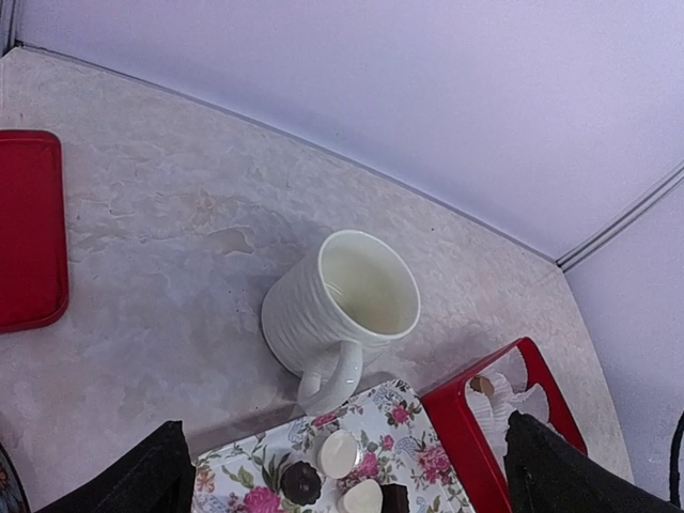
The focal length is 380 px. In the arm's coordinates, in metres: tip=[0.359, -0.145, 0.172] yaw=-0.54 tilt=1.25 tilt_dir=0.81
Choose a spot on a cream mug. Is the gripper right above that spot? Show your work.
Cream mug: pixel (326, 312)
Where the gripper would land: (205, 486)
Error right in the image ≈ 0.042 m
Error up in the image ≈ 0.107 m
Image right, in the arm's axes = (cos(yaw), sin(yaw)) = (cos(-0.54), sin(-0.54)) = (0.858, -0.514)
Image up, in the arm's axes = (-sin(yaw), cos(yaw)) = (0.514, 0.858)
Move = error right · image right + error up · image up = 0.042 · (0.858, -0.514) + 0.107 · (0.514, 0.858) = (0.091, 0.070) m
New position = tip + move = (0.359, -0.145) + (0.091, 0.070) = (0.450, -0.075) m
Distance to move = √(0.091² + 0.070²) = 0.115 m
Lined up (within 0.02 m)? 0.115 ≥ 0.02, so no
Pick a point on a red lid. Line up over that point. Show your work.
Red lid: pixel (34, 273)
Where the gripper would land: (205, 486)
Error right in the image ≈ -0.152 m
Error up in the image ≈ 0.104 m
Image right, in the arm's axes = (cos(yaw), sin(yaw)) = (cos(-0.54), sin(-0.54)) = (0.858, -0.514)
Image up, in the arm's axes = (-sin(yaw), cos(yaw)) = (0.514, 0.858)
Move = error right · image right + error up · image up = -0.152 · (0.858, -0.514) + 0.104 · (0.514, 0.858) = (-0.077, 0.167) m
New position = tip + move = (0.359, -0.145) + (-0.077, 0.167) = (0.282, 0.022) m
Distance to move = √((-0.077)² + 0.167²) = 0.184 m
Lined up already (within 0.02 m)? 0.184 ≥ 0.02, so no
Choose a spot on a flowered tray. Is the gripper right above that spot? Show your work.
Flowered tray: pixel (238, 475)
Where the gripper would land: (205, 486)
Error right in the image ≈ 0.021 m
Error up in the image ≈ 0.011 m
Image right, in the arm's axes = (cos(yaw), sin(yaw)) = (cos(-0.54), sin(-0.54)) = (0.858, -0.514)
Image up, in the arm's axes = (-sin(yaw), cos(yaw)) = (0.514, 0.858)
Move = error right · image right + error up · image up = 0.021 · (0.858, -0.514) + 0.011 · (0.514, 0.858) = (0.024, -0.001) m
New position = tip + move = (0.359, -0.145) + (0.024, -0.001) = (0.383, -0.146) m
Distance to move = √(0.024² + (-0.001)²) = 0.024 m
Lined up (within 0.02 m)? 0.024 ≥ 0.02, so no
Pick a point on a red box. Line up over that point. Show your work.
Red box: pixel (454, 422)
Where the gripper would land: (205, 486)
Error right in the image ≈ 0.190 m
Error up in the image ≈ 0.064 m
Image right, in the arm's axes = (cos(yaw), sin(yaw)) = (cos(-0.54), sin(-0.54)) = (0.858, -0.514)
Image up, in the arm's axes = (-sin(yaw), cos(yaw)) = (0.514, 0.858)
Move = error right · image right + error up · image up = 0.190 · (0.858, -0.514) + 0.064 · (0.514, 0.858) = (0.196, -0.043) m
New position = tip + move = (0.359, -0.145) + (0.196, -0.043) = (0.555, -0.188) m
Distance to move = √(0.196² + (-0.043)²) = 0.201 m
Lined up already (within 0.02 m)? 0.201 ≥ 0.02, so no
